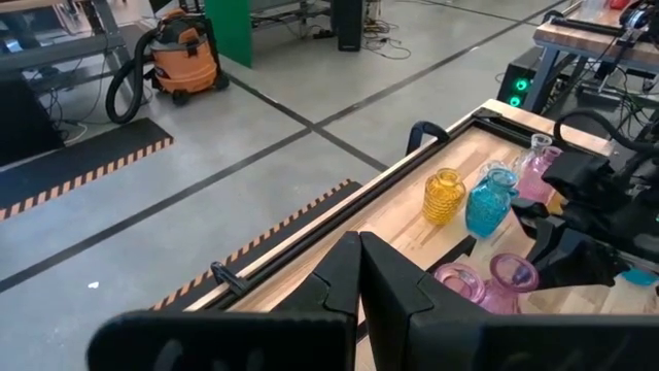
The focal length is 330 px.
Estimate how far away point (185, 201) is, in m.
1.927
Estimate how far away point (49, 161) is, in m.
2.197
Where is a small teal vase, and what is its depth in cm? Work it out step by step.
Pixel: (492, 195)
Opposite edges: (469, 231), (509, 171)
Size in the image = √((509 − 469)² + (231 − 171)²) = 72 px
True size ≈ 13.2 cm
Depth = focal length × true size ÷ size in the image = 330 × 13.2 ÷ 72 = 60.5 cm
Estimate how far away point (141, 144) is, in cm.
235.1
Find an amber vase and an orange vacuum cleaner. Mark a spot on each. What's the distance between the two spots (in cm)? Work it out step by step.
Amber vase: pixel (445, 187), depth ≈ 59.4 cm
Orange vacuum cleaner: pixel (186, 73), depth ≈ 272.0 cm
Difference across the image ≈ 167.5 cm
Depth difference = 272.0 − 59.4 = 212.6 cm
Distance = √(difference across the image² + depth difference²) = √(167.5² + 212.6²) = 270.7 cm
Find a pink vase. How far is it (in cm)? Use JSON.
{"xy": [513, 281], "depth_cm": 31.9}
